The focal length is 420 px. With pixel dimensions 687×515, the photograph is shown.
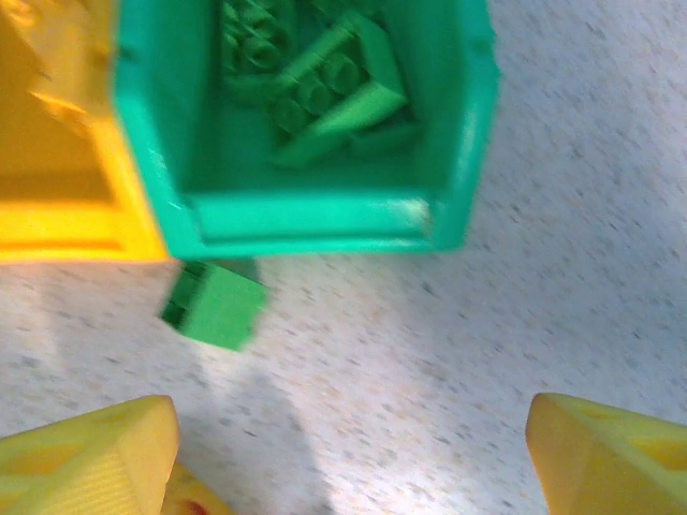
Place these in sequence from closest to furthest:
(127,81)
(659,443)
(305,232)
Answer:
(659,443)
(127,81)
(305,232)

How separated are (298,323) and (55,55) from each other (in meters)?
0.16

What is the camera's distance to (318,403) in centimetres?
19.0

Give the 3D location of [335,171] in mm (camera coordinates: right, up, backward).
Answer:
(-5, 44, -206)

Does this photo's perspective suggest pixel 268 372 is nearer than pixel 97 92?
No

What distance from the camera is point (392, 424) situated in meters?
0.19

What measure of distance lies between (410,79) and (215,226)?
0.351 ft

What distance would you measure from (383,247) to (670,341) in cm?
14.3

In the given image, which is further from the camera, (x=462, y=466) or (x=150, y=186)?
(x=462, y=466)

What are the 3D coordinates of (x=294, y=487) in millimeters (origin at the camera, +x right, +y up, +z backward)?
(-22, -100, -184)

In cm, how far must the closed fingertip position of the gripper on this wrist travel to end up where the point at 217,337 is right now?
9.8

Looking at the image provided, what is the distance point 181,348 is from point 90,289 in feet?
0.18

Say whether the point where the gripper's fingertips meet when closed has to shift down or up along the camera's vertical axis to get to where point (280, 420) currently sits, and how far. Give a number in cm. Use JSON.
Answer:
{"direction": "down", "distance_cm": 3.7}

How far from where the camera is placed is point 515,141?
0.691 feet

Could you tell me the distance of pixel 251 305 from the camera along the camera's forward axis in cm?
18.3

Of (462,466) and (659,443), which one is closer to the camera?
(659,443)

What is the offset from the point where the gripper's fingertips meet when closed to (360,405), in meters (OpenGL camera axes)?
(0.005, -0.030, -0.097)

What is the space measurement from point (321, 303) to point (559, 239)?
0.389 feet

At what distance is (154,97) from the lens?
137mm

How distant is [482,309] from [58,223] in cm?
18.4

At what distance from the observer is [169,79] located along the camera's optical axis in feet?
0.49

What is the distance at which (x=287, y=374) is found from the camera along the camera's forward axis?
0.19 m

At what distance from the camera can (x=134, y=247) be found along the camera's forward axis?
0.548 ft

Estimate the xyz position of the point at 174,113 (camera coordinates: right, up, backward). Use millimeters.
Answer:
(-62, 54, -153)

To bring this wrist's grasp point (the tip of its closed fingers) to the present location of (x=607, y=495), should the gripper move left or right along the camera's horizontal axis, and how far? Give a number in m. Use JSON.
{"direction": "right", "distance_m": 0.041}

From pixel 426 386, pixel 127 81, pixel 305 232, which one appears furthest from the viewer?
pixel 426 386

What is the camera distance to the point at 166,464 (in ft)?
0.29
